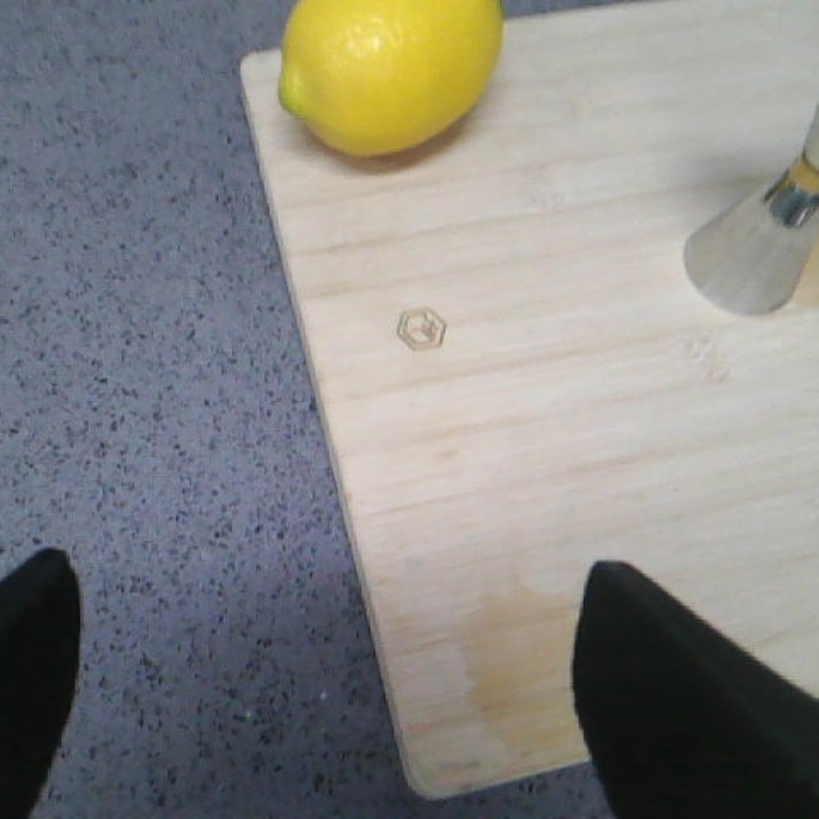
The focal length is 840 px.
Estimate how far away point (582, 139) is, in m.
0.337
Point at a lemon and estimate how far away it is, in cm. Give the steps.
Location: (377, 72)
Edge pixels: (280, 77), (490, 77)
Apparent span = 490 - 280 = 210 px
Physical span ≈ 7.4 cm
Distance from the camera = focal length · physical span / apparent span = 840 · 7.4 / 210 = 29.6 cm
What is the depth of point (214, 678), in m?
0.253
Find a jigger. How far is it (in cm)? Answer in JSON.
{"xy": [746, 256], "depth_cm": 29.0}
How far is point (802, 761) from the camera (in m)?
0.070
